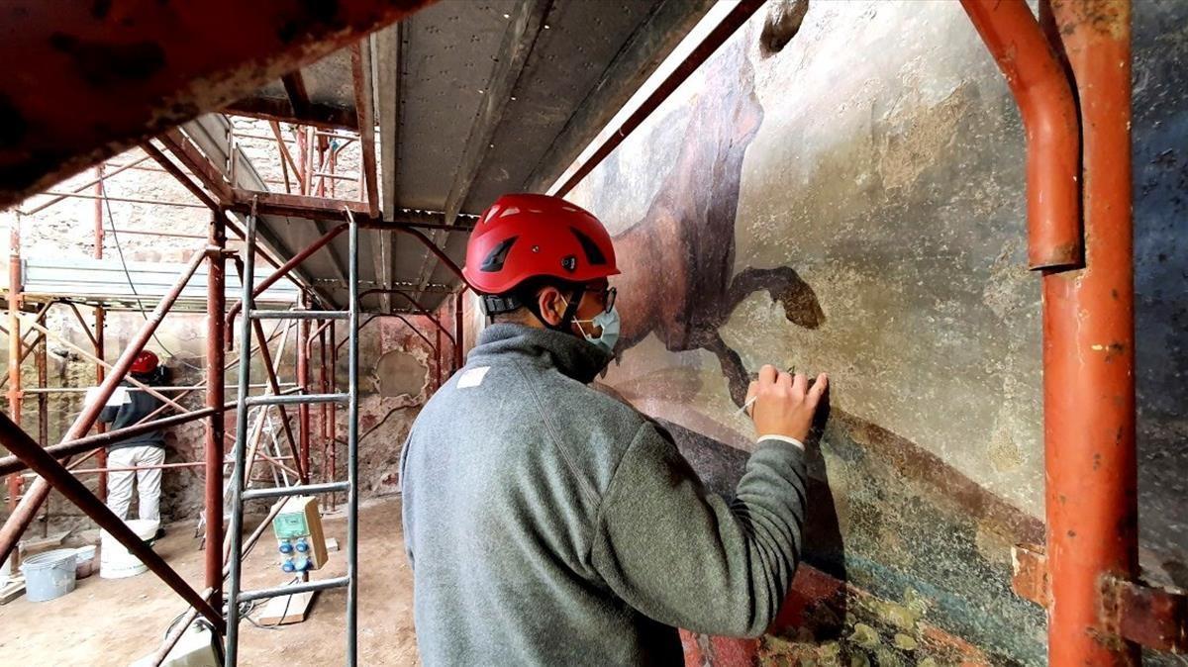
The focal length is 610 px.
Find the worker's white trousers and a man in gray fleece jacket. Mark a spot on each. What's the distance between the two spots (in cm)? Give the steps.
Worker's white trousers: pixel (142, 477), depth ≈ 503.0 cm
Man in gray fleece jacket: pixel (583, 483), depth ≈ 89.9 cm
Difference in the image plane ≈ 386.0 cm
Depth difference = 503.0 - 89.9 = 413.1 cm
Straight-line distance = √(difference in the image plane² + depth difference²) = √(386.0² + 413.1²) = 565.4 cm
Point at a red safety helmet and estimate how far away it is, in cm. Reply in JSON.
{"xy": [536, 243], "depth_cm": 120.3}
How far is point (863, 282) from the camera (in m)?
1.063
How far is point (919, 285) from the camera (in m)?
0.976
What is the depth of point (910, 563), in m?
1.004
